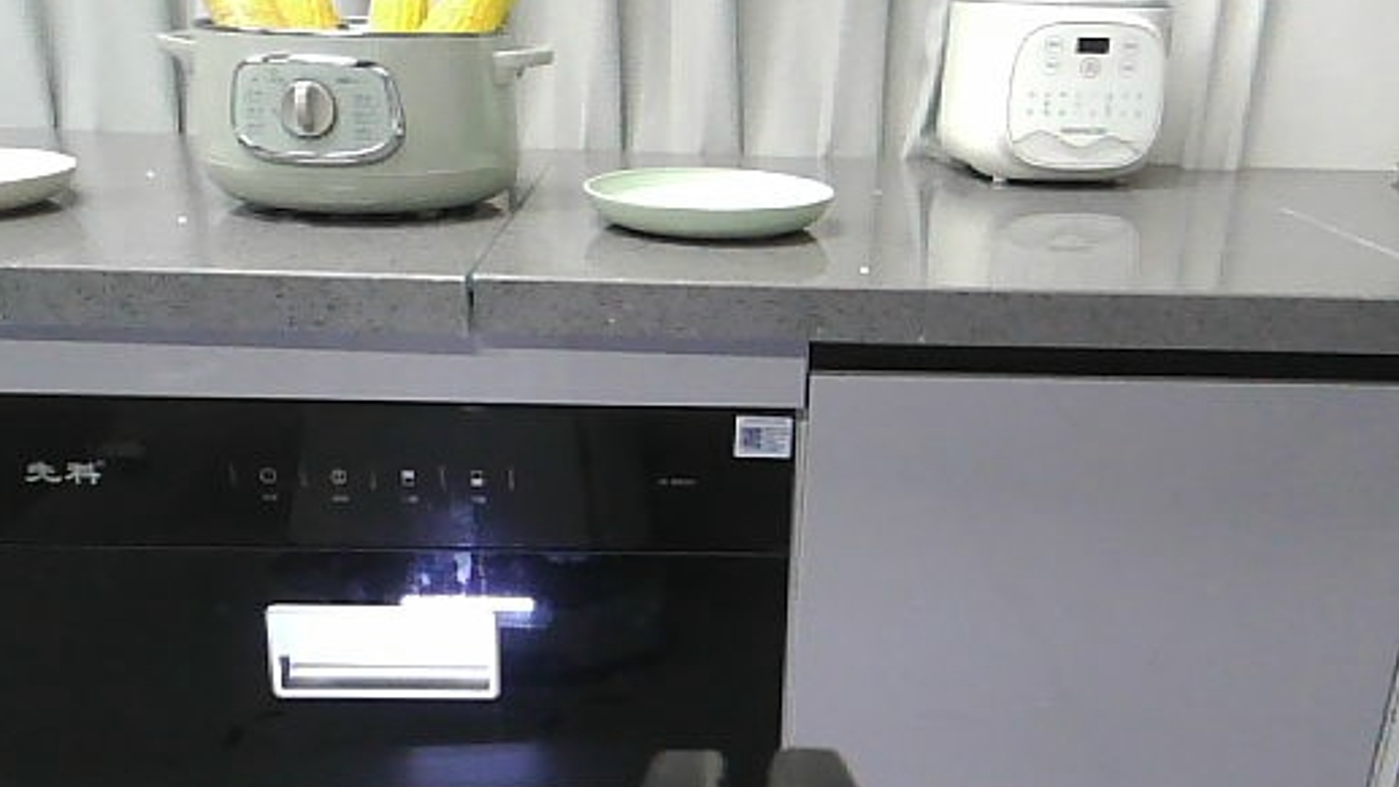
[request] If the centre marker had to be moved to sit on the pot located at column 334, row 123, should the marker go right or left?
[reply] Left
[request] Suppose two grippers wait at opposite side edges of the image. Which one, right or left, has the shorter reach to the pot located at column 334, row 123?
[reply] Left
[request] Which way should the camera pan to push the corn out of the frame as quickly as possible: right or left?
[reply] Right
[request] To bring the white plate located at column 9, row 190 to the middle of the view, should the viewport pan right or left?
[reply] Left
